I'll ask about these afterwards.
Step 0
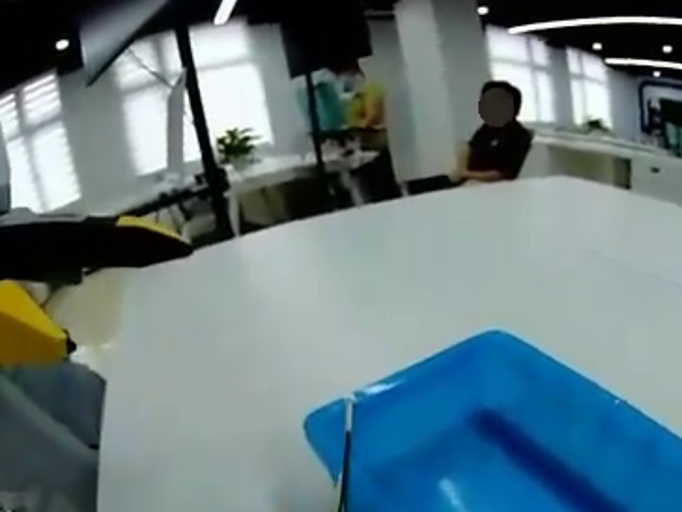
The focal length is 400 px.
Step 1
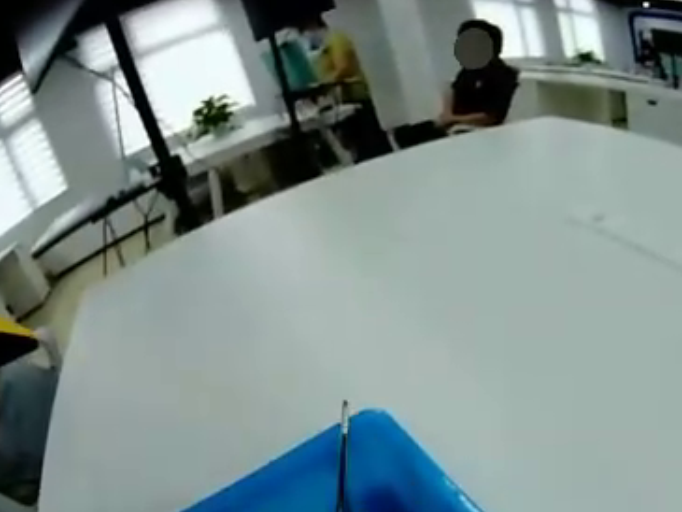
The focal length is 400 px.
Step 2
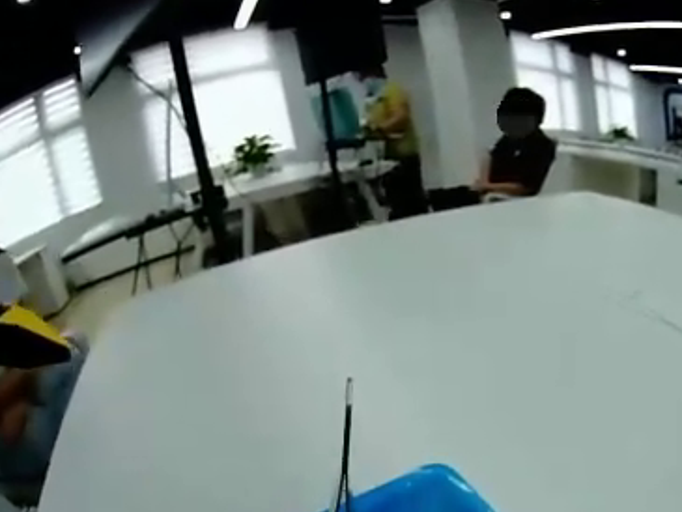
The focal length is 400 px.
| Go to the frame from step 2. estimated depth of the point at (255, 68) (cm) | 386 |
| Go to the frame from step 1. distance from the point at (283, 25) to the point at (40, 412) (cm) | 167 |
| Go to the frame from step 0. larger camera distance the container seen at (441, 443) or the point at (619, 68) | point at (619, 68) |
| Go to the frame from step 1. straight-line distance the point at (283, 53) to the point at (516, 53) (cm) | 436 |
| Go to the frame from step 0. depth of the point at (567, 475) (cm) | 15 |
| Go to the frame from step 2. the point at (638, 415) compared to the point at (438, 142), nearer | point at (638, 415) |
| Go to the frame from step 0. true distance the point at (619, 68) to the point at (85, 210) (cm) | 842 |
